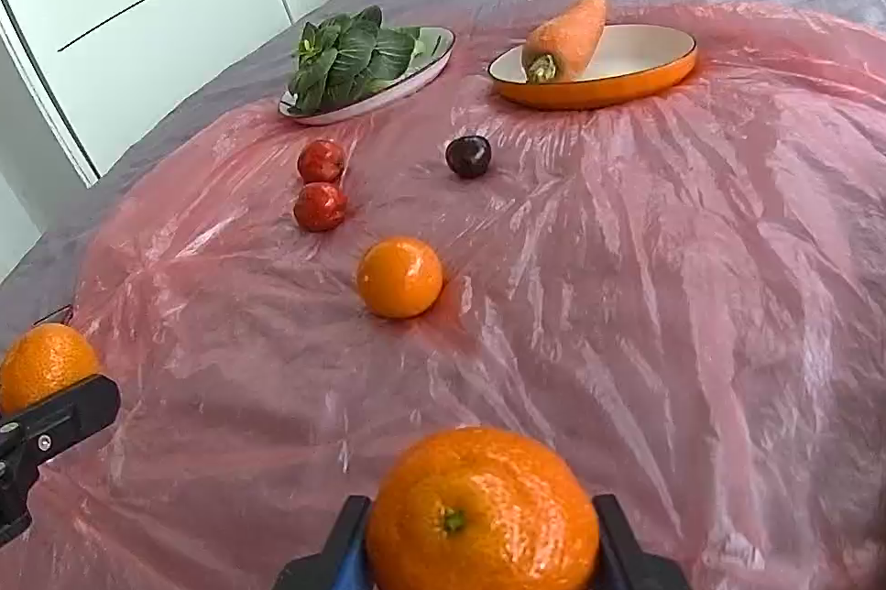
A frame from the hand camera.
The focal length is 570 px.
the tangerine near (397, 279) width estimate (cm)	4.2
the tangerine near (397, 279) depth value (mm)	256
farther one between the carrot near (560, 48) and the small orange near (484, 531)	carrot
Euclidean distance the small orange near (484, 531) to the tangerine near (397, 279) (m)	0.180
